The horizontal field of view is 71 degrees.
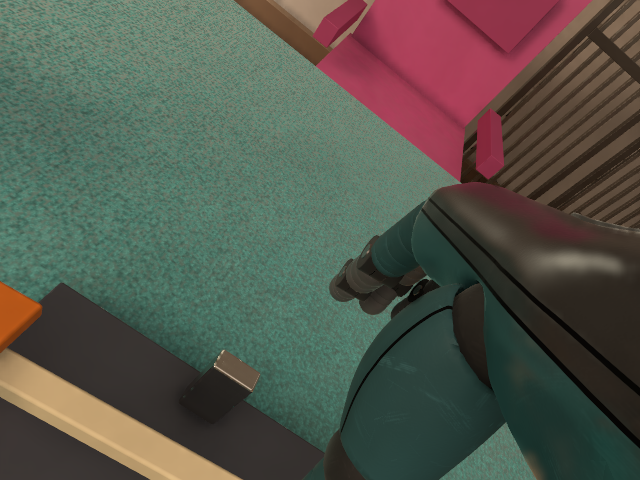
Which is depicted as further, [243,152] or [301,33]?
[301,33]

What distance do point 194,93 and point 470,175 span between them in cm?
246.7

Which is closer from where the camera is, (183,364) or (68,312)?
(68,312)

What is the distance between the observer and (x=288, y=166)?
59.6cm

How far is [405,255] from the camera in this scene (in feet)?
0.510

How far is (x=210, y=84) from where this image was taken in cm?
60.8

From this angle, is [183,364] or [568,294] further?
[183,364]

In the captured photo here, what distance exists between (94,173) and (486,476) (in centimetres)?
49.0

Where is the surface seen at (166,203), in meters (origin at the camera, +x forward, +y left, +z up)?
(0.446, 0.151, 0.036)

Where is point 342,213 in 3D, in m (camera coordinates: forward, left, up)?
(0.600, -0.030, 0.035)

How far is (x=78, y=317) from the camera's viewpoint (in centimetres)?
31.1

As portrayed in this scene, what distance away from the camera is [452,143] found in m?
1.502

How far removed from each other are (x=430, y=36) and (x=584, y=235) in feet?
5.293

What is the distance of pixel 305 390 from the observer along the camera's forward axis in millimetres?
407

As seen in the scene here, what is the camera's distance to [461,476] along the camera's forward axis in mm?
448

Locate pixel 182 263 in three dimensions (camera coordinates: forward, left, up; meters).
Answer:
(0.415, 0.126, -0.022)

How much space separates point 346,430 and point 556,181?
2.302 m

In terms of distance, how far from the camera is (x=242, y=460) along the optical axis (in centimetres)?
31.5

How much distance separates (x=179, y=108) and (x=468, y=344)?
1.738 ft

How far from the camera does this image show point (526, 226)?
0.289 ft

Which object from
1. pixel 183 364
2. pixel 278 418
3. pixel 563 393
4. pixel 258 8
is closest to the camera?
pixel 563 393

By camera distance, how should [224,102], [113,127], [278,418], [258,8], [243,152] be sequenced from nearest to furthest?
1. [278,418]
2. [113,127]
3. [243,152]
4. [224,102]
5. [258,8]

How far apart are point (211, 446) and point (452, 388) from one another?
271 mm
